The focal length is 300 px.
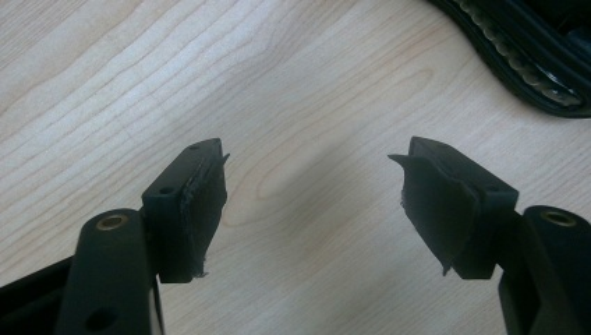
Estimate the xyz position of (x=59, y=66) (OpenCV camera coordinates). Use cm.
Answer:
(-12.0, -5.1, 15.2)

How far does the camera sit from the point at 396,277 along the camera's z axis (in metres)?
0.15

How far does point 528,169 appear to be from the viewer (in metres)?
0.15

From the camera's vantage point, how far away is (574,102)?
0.13 m

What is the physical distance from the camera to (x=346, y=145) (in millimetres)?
150

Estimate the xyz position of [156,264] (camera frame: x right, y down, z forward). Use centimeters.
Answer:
(-3.4, 2.4, 7.4)

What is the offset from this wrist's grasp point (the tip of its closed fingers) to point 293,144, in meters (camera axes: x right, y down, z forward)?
(-0.006, -0.007, 0.042)

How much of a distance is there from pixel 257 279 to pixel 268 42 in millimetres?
118

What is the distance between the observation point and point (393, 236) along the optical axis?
0.15 metres

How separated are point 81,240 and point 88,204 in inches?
4.13

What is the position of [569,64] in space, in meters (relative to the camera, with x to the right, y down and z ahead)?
(0.114, -0.043, 0.125)

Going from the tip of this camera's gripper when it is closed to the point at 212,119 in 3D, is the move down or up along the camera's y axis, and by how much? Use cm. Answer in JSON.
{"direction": "up", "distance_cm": 1.9}

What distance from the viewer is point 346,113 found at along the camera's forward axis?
149 millimetres

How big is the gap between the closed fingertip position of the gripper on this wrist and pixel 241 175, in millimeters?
54

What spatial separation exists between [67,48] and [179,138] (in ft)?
0.24

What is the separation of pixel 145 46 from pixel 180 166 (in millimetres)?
97

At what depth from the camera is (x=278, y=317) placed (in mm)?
151

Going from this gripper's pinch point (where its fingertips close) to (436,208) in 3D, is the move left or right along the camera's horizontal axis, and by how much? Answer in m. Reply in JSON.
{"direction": "right", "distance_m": 0.036}

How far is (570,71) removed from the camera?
0.13m

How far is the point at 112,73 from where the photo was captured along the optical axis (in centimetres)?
15.1

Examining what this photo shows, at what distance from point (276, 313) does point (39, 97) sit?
0.16 meters

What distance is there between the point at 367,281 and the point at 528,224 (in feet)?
0.31
